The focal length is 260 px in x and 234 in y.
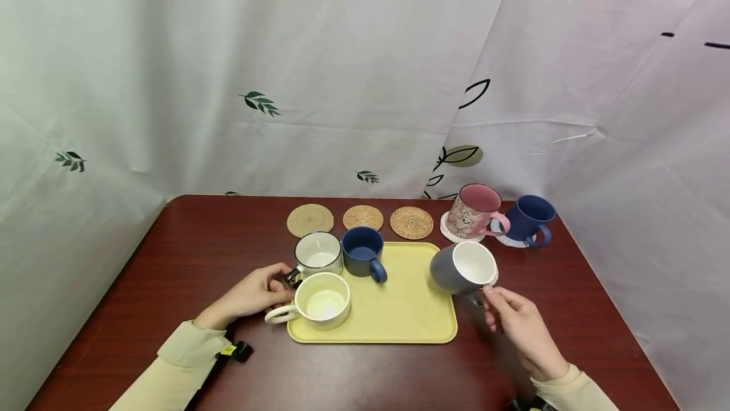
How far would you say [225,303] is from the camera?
43.1cm

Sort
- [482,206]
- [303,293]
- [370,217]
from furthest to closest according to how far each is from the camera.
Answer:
[370,217], [482,206], [303,293]

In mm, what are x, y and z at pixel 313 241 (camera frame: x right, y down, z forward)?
(-106, 72, 485)

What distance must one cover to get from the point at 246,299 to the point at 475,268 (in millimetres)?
382

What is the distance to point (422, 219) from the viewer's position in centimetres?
65.0

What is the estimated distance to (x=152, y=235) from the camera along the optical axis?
0.596 m

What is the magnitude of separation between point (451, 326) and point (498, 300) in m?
0.130

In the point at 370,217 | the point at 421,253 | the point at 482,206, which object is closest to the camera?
the point at 482,206

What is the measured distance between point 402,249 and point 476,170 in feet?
0.880

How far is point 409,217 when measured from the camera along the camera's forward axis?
65.2cm

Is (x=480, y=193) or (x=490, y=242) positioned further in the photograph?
(x=490, y=242)

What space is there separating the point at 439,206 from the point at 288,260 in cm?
40.8

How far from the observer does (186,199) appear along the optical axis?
2.166ft

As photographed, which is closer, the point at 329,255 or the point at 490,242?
the point at 329,255

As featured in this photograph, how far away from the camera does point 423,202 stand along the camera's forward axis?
0.721 metres

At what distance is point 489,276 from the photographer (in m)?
0.421

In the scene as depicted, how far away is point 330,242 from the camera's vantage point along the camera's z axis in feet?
1.635

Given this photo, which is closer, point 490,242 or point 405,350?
point 405,350

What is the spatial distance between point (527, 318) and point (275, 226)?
525 millimetres

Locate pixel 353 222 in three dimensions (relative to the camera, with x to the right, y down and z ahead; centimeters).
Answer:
(-4.1, 4.3, 63.5)

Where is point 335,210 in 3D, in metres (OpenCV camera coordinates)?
(-0.087, 0.011, 0.655)

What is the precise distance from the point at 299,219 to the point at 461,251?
14.84 inches

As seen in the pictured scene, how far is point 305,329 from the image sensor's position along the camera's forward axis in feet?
1.531
